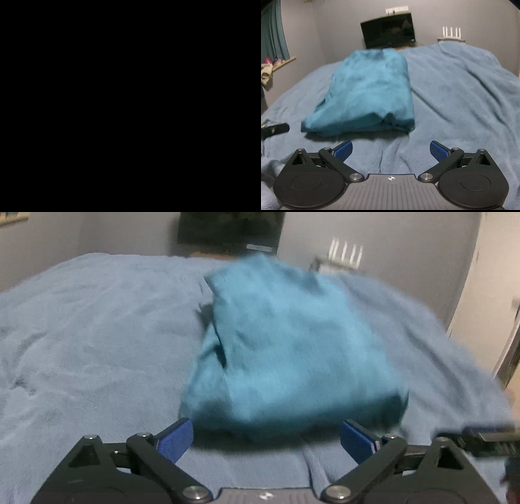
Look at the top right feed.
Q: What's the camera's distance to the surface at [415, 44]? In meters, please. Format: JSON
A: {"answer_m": 1.694}
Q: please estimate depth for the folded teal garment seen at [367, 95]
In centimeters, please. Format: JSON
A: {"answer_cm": 29.3}
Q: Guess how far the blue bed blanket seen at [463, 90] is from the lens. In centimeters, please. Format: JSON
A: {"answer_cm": 35.1}
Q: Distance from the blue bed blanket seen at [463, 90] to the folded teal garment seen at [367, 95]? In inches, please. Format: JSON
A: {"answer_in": 12.1}
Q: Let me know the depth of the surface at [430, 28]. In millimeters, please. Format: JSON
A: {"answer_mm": 1460}
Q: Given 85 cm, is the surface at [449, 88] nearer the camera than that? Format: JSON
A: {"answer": true}
